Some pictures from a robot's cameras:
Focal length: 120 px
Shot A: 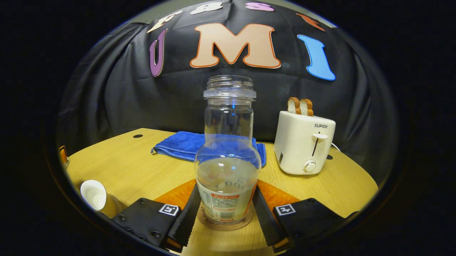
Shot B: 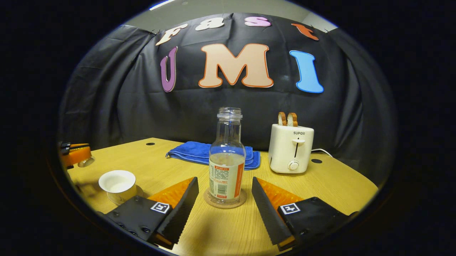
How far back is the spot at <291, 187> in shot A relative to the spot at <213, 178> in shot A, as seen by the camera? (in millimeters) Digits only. 110
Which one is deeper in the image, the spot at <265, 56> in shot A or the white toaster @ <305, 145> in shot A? spot at <265, 56> in shot A
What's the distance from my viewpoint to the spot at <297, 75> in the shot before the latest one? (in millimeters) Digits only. 343
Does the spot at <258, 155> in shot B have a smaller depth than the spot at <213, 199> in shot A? no
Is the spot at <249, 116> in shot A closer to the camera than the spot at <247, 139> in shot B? yes
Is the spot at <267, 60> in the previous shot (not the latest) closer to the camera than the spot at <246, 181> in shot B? no
